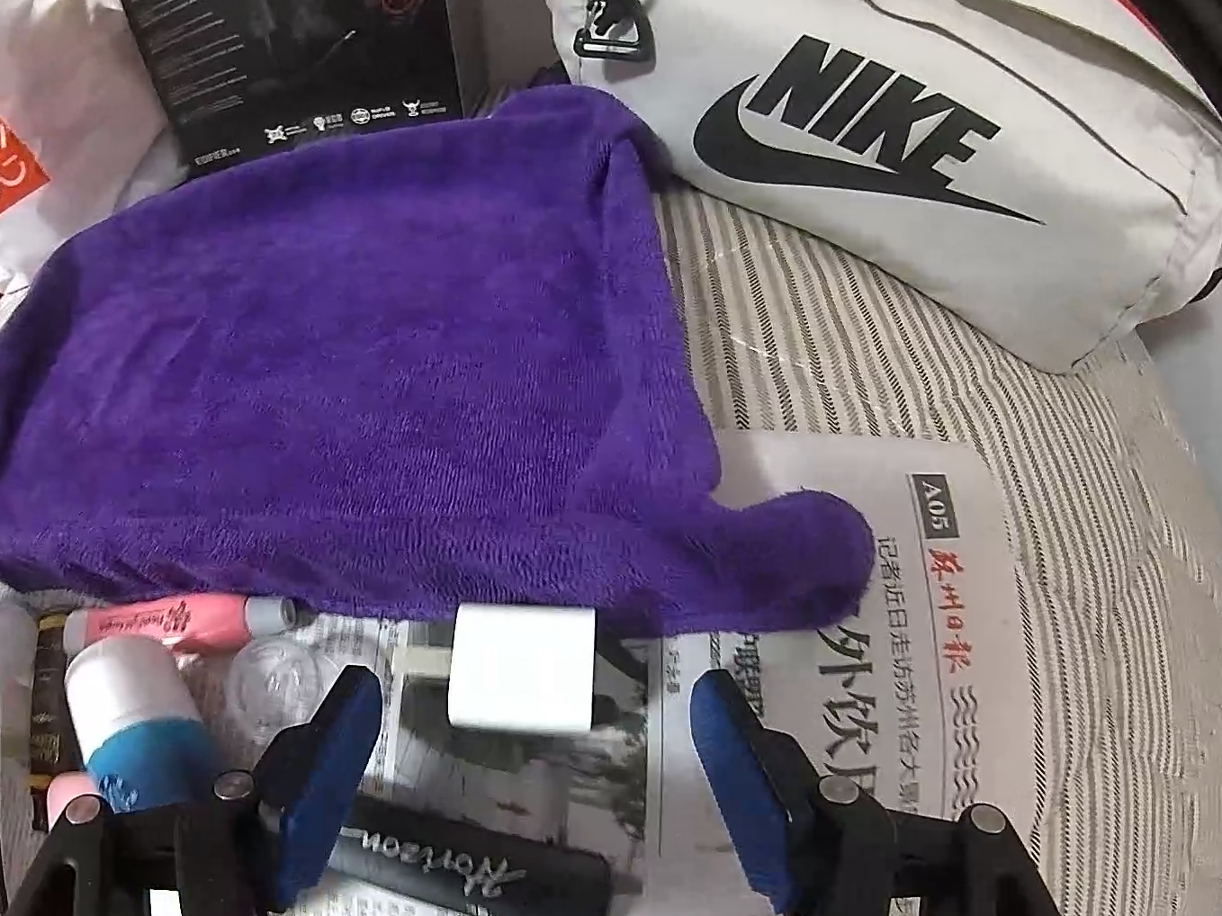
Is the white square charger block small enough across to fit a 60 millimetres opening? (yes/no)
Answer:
Yes.
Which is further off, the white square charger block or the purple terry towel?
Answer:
The purple terry towel.
